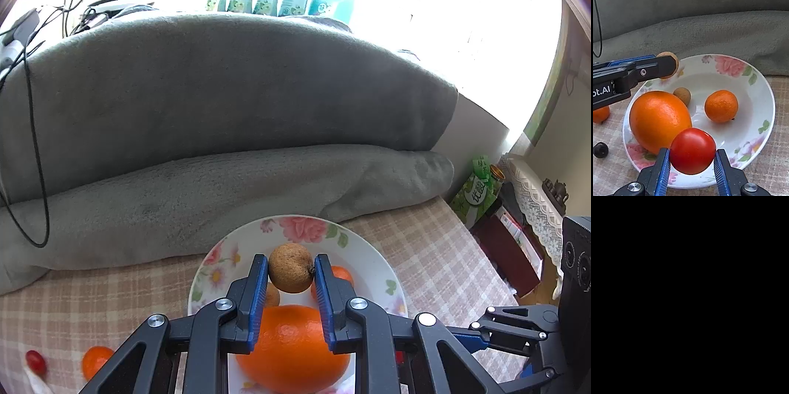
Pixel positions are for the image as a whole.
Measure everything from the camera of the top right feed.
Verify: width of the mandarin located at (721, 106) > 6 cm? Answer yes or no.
no
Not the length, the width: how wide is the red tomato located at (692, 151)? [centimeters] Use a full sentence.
Side to side, the width of the red tomato located at (692, 151) is about 2.9 cm.
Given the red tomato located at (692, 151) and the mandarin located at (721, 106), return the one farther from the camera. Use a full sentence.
Measured from the camera, the farther of the red tomato located at (692, 151) and the mandarin located at (721, 106) is the mandarin.
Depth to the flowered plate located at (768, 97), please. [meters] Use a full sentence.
Seen from the camera, the flowered plate located at (768, 97) lies at a depth of 0.173 m.
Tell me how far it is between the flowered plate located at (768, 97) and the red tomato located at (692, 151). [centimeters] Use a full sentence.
The actual distance between the flowered plate located at (768, 97) and the red tomato located at (692, 151) is close to 11.0 cm.
